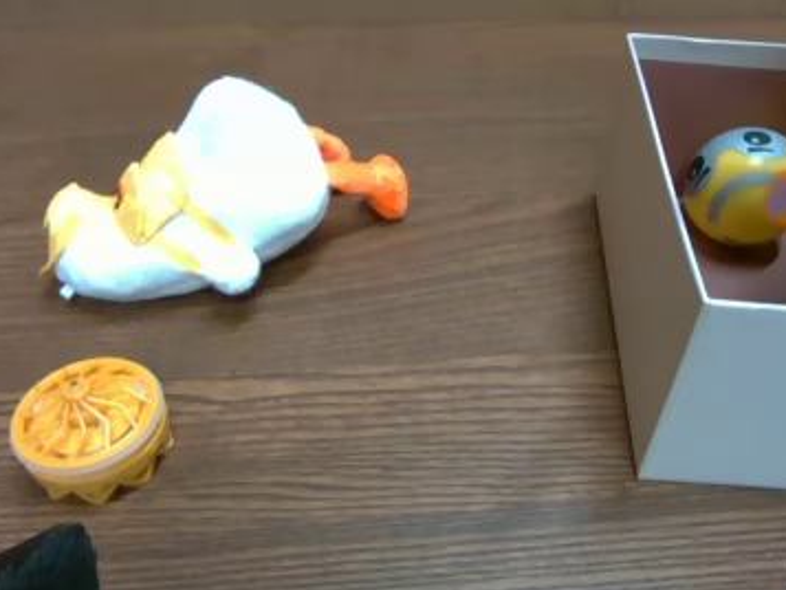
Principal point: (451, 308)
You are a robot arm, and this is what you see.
With x right, y down, z forward as the camera axes, give the position of the duck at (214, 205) relative to the gripper's fingertips in millimetres. (-99, -78, 209)
Give the vector from the gripper fingertips to the round toy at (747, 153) in millimetres, in the camera frame with x right, y down, z forward. (142, -108, 242)
